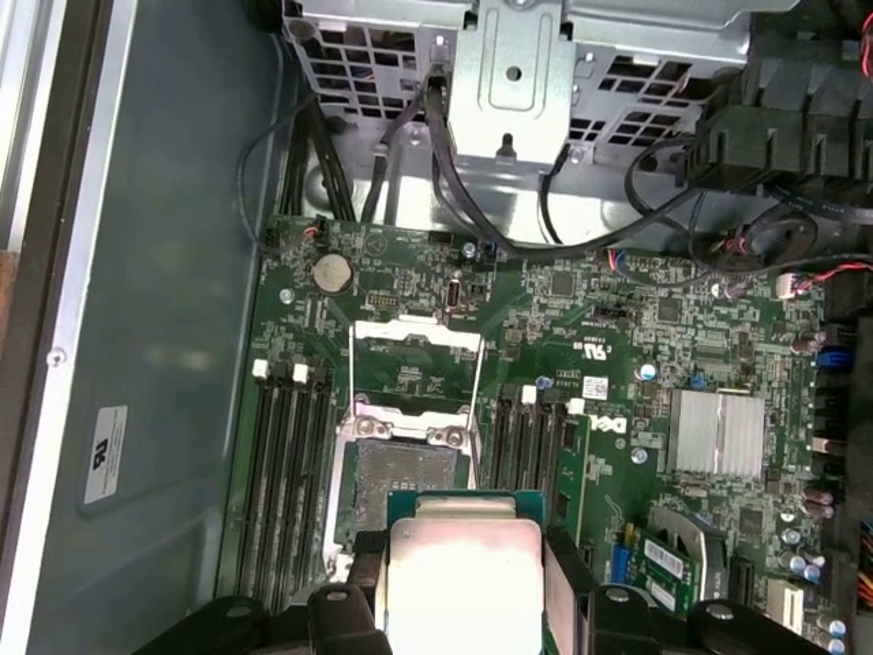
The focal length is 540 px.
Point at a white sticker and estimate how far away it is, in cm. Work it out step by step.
Pixel: (105, 456)
Opposite edges: (98, 499), (114, 407)
Size in pixels = √((114 − 98)² + (499 − 407)²) = 93 px
Physical size ≈ 3.0 cm
Depth = focal length × physical size / size in pixels = 540 × 3.0 / 93 = 17.4 cm
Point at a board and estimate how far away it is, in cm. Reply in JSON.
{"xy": [613, 314], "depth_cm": 28.4}
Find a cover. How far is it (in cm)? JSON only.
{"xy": [415, 330], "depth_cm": 28.8}
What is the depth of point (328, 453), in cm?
28.1
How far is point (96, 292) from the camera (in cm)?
14.9
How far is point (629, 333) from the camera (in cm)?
28.8
